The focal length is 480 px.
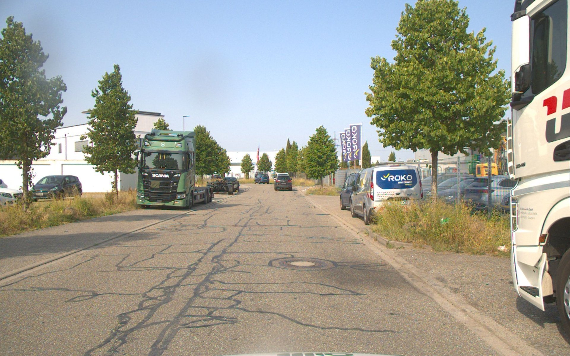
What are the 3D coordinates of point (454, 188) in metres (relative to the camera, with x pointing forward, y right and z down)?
(17.57, 6.04, 0.47)

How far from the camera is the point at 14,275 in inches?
307

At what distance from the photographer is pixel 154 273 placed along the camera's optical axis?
24.7 ft

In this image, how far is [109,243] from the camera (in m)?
11.6

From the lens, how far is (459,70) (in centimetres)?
1007

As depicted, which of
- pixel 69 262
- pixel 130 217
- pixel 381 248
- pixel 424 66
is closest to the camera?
pixel 69 262

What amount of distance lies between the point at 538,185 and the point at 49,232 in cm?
1267

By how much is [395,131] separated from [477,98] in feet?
6.84

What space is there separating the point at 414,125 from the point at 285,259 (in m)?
4.17

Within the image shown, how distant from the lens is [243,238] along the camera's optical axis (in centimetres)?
1189

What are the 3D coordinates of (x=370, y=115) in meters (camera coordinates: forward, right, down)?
(11.75, 1.98, -1.39)

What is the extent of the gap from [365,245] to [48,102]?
1015 centimetres

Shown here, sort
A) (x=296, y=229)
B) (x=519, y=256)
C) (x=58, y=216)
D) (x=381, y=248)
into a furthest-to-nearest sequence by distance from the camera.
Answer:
(x=58, y=216), (x=296, y=229), (x=381, y=248), (x=519, y=256)

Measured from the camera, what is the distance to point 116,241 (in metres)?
11.8

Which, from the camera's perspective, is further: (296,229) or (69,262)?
(296,229)

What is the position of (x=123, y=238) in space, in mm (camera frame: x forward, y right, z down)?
(12645, -4371, 1584)

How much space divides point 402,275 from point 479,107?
4.34m

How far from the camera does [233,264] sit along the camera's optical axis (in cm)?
837

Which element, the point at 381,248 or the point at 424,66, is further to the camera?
the point at 424,66

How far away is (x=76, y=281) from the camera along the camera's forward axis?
7.17 m

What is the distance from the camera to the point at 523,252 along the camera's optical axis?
16.3ft

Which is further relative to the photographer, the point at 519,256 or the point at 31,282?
the point at 31,282

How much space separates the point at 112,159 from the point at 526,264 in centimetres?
2083
